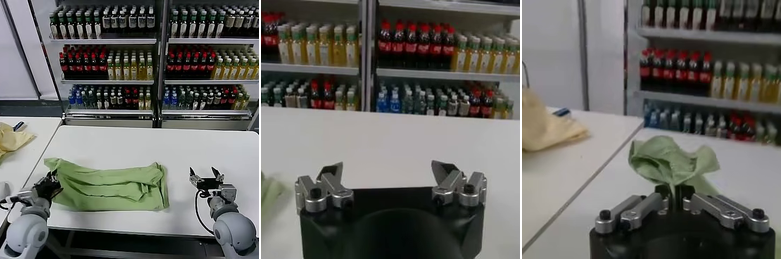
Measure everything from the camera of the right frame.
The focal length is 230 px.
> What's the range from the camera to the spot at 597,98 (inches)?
Around 90.3 inches
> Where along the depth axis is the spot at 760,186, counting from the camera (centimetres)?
Around 39.8 centimetres
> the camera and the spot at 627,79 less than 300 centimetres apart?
Yes
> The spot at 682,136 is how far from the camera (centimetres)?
Around 59.1 centimetres
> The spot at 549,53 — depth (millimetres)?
Around 2125 millimetres
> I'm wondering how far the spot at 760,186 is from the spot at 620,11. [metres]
Around 1.945 metres
